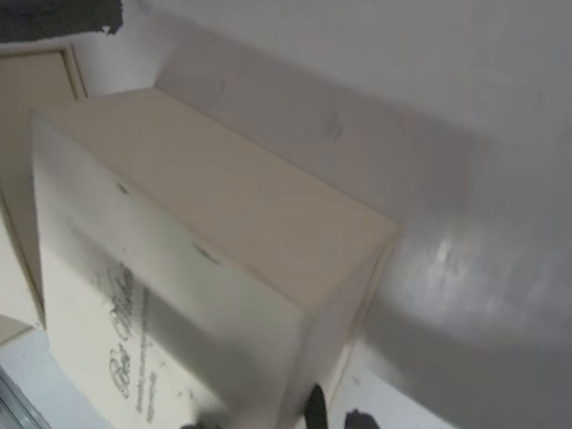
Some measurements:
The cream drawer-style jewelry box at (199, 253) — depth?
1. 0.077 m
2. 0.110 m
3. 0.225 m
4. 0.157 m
1
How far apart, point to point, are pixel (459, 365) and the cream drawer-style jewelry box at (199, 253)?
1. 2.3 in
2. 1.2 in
1
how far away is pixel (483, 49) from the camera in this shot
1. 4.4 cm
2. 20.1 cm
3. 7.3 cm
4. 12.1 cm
3
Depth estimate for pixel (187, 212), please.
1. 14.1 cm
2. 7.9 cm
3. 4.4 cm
2
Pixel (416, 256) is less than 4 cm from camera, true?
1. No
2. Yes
1
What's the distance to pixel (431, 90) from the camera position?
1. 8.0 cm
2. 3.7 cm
1
